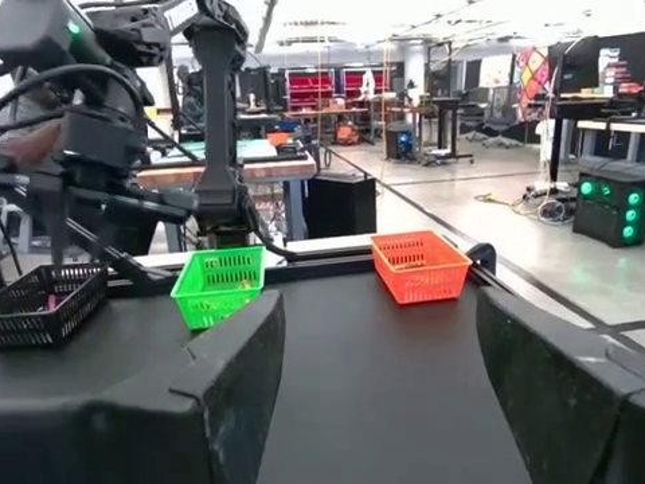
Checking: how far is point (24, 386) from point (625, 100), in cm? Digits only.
366.4
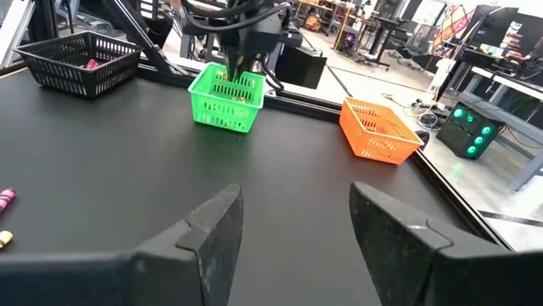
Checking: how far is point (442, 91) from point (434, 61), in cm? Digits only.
123.1
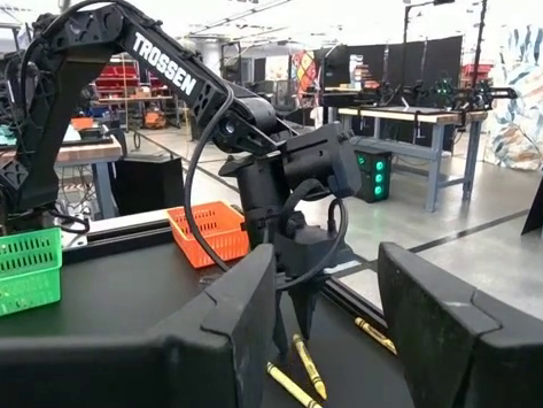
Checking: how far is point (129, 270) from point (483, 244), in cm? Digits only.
251.0
